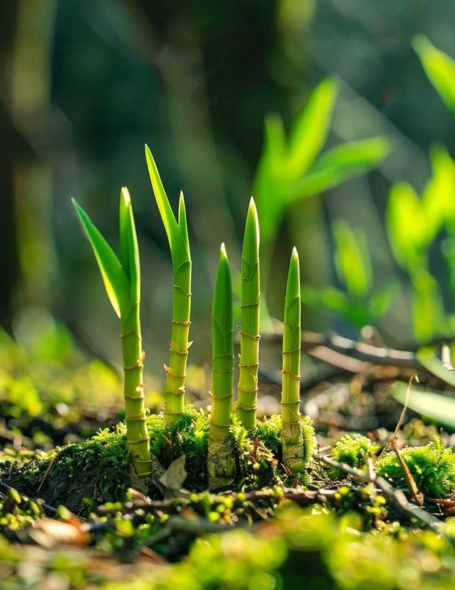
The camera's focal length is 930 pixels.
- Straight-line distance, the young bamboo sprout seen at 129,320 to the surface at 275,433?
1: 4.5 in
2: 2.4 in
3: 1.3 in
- 1: 4.5 in
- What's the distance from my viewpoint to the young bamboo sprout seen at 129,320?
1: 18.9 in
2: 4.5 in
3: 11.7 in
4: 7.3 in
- 1: 18.9 in
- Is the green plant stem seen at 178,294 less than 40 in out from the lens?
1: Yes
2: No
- 1: Yes
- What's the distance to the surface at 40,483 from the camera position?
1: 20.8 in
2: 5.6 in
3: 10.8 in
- 1: 20.8 in
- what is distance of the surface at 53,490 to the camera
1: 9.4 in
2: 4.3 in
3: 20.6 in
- 3: 20.6 in
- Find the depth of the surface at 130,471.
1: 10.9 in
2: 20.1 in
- 2: 20.1 in
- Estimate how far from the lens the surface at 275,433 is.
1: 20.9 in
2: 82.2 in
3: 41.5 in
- 1: 20.9 in
